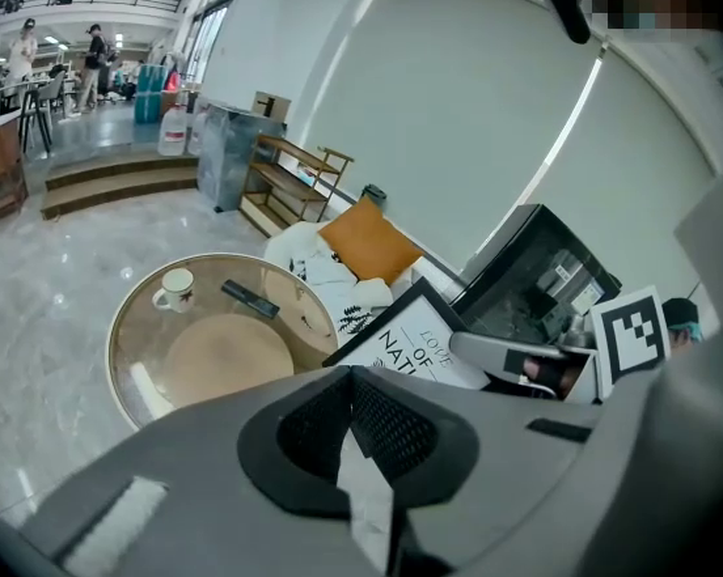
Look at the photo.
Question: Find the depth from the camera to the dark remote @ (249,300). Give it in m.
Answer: Roughly 0.498 m

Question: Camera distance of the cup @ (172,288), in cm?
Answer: Roughly 32.0 cm

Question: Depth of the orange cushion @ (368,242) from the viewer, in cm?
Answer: Roughly 112.7 cm

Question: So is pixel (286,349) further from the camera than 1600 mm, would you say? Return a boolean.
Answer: False

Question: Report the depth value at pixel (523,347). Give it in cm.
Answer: Roughly 13.5 cm

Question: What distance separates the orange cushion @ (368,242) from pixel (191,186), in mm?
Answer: Roughly 1773 mm

